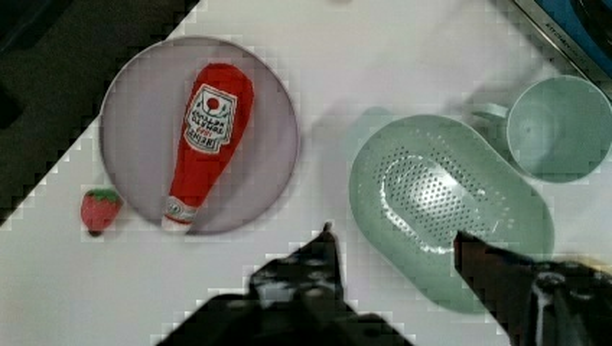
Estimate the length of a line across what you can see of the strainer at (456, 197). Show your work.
Physical size ≈ 17.8 cm
Edges: (392, 262), (499, 156)
Size in the image = sqrt((499 - 392)^2 + (262 - 156)^2) = 151 px
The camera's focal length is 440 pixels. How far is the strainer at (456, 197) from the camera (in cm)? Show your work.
Depth = focal length * physical size / size in the image = 440 * 17.8 / 151 = 51.9 cm
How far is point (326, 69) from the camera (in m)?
0.578
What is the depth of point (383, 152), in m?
0.544
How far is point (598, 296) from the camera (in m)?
0.110
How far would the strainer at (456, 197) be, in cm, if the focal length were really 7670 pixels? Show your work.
Depth = focal length * physical size / size in the image = 7670 * 17.8 / 151 = 904.1 cm
